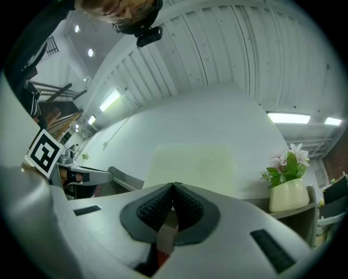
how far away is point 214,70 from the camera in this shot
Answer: 1.14 meters
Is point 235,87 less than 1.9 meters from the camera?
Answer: yep
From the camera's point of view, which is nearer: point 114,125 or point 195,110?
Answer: point 195,110
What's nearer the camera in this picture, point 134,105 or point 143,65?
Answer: point 143,65
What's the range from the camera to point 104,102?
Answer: 1.94 meters
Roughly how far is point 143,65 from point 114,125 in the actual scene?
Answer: 1.77 meters
